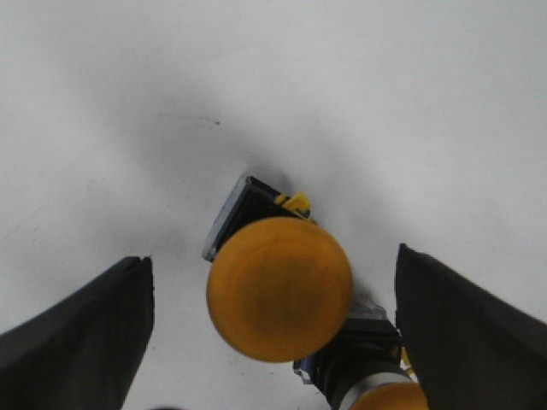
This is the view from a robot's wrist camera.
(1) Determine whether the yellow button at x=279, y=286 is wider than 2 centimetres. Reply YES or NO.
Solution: YES.
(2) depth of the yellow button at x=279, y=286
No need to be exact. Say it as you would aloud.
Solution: Eleven centimetres.
